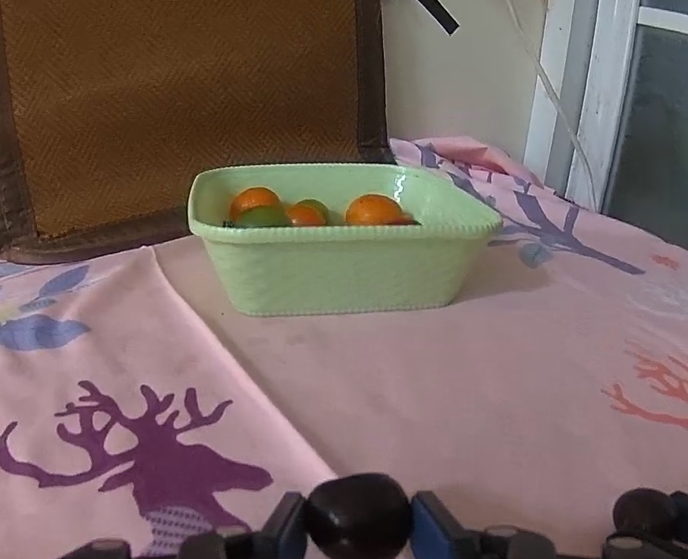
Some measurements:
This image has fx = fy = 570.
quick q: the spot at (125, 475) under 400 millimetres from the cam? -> Yes
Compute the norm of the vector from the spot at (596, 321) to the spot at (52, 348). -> 307 millimetres
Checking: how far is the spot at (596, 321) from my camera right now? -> 320 millimetres
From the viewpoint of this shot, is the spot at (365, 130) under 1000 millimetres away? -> Yes
